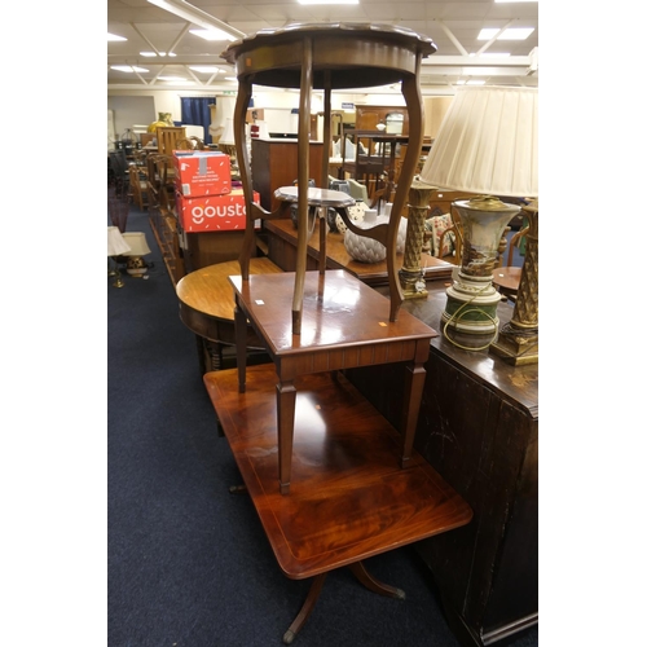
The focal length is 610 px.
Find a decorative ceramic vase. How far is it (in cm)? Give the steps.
Position in the image: (365, 243)
Opposite edges: (365, 211), (365, 262)
Apparent size = 262 − 211 = 51 px
Actual size ≈ 17.5 cm
Distance = focal length × actual size / apparent size = 610 × 17.5 / 51 = 209.3 cm
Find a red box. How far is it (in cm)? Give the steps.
Position in the image: (214, 212)
Opposite edges: (177, 214), (259, 201)
Apparent size = √((259 − 177)² + (214 − 201)²) = 83 px
Actual size ≈ 42.7 cm
Distance = focal length × actual size / apparent size = 610 × 42.7 / 83 = 313.8 cm
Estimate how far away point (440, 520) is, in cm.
154.4
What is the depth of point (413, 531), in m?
1.516
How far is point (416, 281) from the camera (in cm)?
199.6
